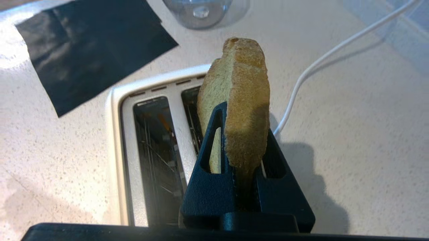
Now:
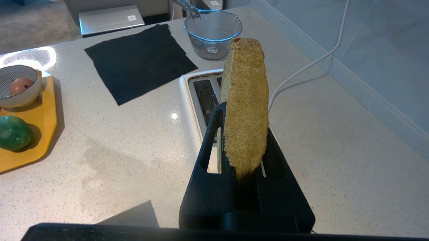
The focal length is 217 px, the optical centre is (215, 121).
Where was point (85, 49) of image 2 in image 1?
[16, 25]
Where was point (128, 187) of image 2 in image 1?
out of view
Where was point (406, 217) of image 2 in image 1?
out of view
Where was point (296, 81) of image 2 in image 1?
[331, 58]
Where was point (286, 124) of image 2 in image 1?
[317, 136]
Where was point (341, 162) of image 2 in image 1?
[412, 203]
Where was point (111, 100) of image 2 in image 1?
[48, 108]
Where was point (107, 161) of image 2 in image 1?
[37, 215]
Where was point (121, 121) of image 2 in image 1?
[62, 143]
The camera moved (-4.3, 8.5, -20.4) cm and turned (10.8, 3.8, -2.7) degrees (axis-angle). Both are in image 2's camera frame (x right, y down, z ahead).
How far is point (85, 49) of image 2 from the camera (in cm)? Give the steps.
In image 1: (16, 25)
Lens distortion: small
With the camera's turn undone = (16, 25) rotated by (-10.8, -3.8, 2.7) degrees = (7, 57)
Shift in x = 7 - 85 = -78 px
Pixels from centre = 7 - 215 = -208 px
Depth = (focal length × move right - pixels from centre × move ahead) / shift = (217 × (-4.3) - (-208) × (-20.4)) / (-78) = (-933.1 - 4243.2) / (-78) = -5176.3 / (-78) = 66.4 cm
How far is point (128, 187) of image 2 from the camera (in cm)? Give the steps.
In image 1: out of view, so can't triangulate
Depth ≈ 42.4 cm
